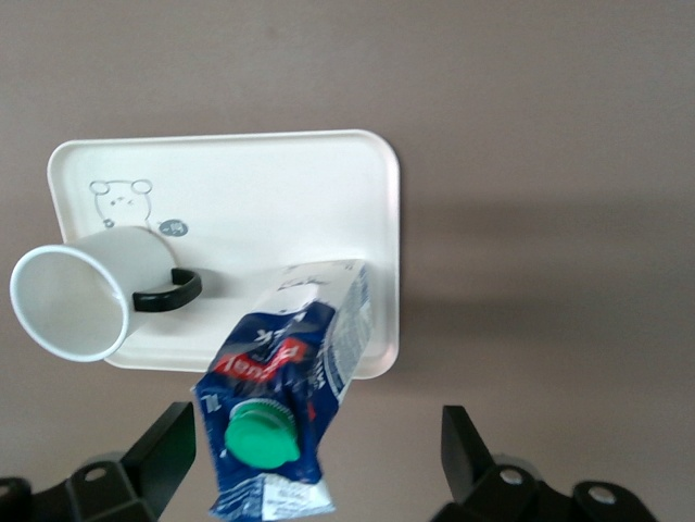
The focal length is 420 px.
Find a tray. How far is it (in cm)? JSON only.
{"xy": [242, 206], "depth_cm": 36.1}
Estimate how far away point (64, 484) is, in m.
0.102
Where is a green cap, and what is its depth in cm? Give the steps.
Position in the image: (262, 432)
Edge pixels: (225, 434), (295, 434)
Size in pixels = 295 - 225 = 70 px
Real size ≈ 3.3 cm
Depth = focal length · real size / size in pixels = 420 · 3.3 / 70 = 19.8 cm
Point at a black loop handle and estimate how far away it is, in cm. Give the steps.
Position in the image: (148, 301)
Edge pixels: (140, 311), (198, 274)
Size in pixels = √((198 - 140)² + (311 - 274)²) = 69 px
Real size ≈ 5.5 cm
Depth = focal length · real size / size in pixels = 420 · 5.5 / 69 = 33.5 cm
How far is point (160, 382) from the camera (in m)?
0.433
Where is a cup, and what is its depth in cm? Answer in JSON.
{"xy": [83, 293], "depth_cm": 36.9}
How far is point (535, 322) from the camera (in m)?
0.360
